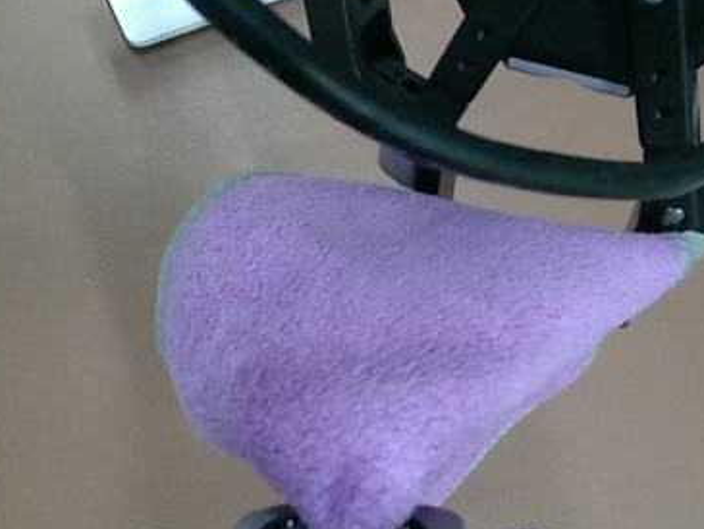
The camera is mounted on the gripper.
farther object (the point at (500, 306) | the point at (612, 462)) = point at (612, 462)
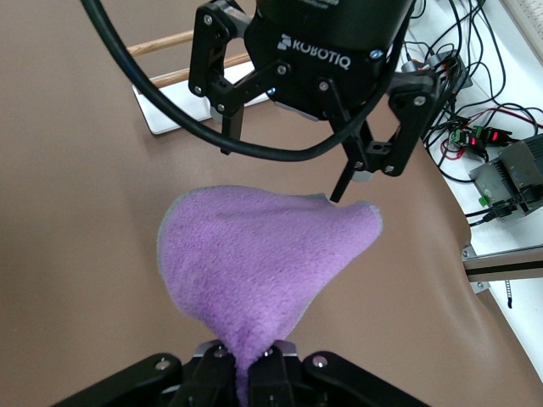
farther object (the point at (430, 264) | the point at (260, 308)) = point at (430, 264)
